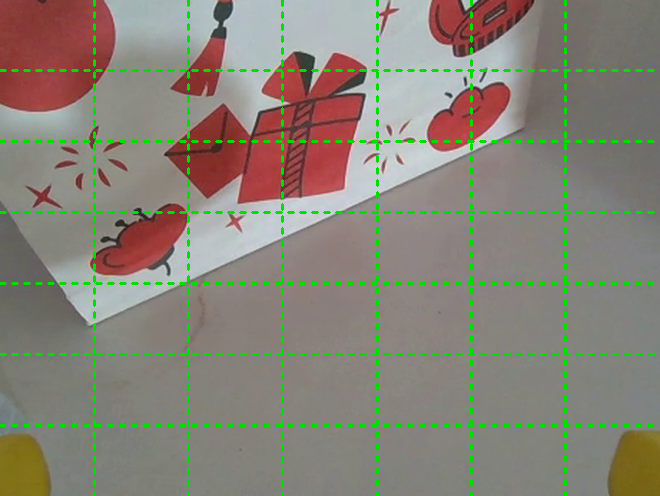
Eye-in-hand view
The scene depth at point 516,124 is 259mm.
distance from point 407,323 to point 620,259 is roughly 83mm
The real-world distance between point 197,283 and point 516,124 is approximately 159mm.
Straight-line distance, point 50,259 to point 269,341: 78mm.
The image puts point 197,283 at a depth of 219mm.
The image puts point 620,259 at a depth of 206mm.
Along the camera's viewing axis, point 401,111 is 219mm out.
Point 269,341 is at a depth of 197mm.
